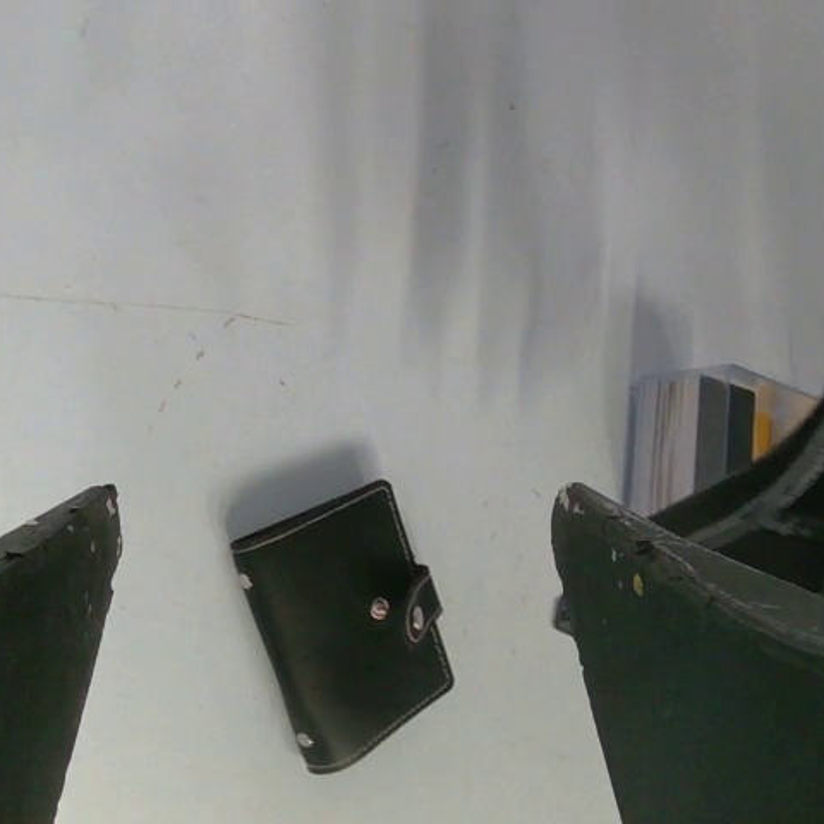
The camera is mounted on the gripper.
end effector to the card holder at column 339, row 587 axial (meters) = 0.063
